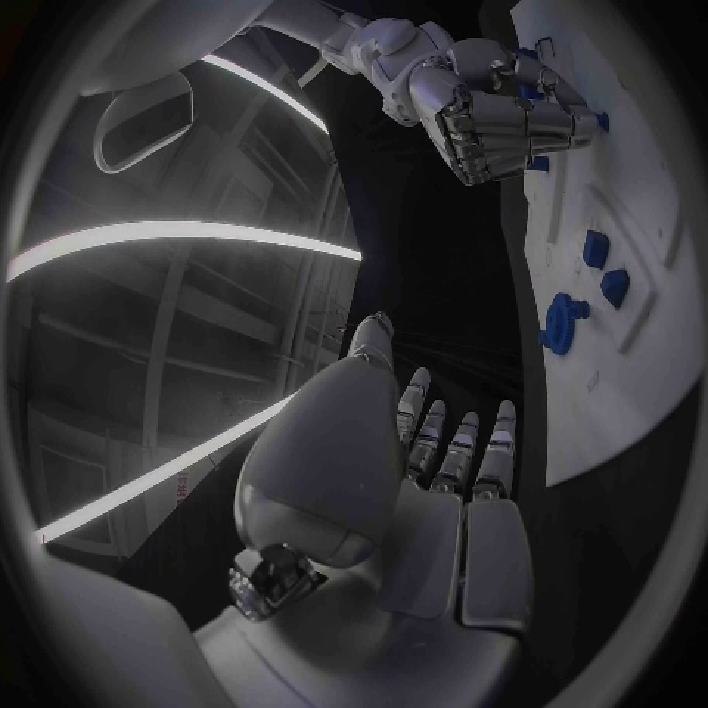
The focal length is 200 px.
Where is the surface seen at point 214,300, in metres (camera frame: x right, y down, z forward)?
(-1.484, -0.460, 1.752)

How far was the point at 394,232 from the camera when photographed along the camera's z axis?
1.427 m

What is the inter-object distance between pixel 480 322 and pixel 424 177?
797 millimetres

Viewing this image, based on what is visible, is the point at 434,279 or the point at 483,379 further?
the point at 434,279

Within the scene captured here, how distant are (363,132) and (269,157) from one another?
180.5cm

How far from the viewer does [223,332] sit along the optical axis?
1.928m

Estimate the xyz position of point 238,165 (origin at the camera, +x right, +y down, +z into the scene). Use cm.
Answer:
(-143.1, -182.9, 175.1)

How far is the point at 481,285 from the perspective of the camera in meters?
1.147

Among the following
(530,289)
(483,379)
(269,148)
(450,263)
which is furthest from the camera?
(269,148)

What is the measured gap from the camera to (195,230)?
1.027 m

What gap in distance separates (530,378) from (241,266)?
2.469 meters

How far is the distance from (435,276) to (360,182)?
2.641ft

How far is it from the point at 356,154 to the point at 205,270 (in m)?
1.710

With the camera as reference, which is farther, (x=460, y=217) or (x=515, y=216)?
(x=460, y=217)

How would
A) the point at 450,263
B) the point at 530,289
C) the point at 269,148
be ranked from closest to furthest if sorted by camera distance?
the point at 530,289 < the point at 450,263 < the point at 269,148

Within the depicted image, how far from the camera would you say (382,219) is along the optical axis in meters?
1.411

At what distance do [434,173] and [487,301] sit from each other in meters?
0.715

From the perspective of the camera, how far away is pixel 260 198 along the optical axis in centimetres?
205.5

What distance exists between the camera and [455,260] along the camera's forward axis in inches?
48.40

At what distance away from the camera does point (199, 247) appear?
1.571 metres

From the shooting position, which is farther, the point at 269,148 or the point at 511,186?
the point at 269,148

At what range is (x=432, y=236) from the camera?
49.04 inches

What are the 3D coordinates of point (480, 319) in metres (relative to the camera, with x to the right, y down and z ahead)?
(0.762, -0.178, 1.095)
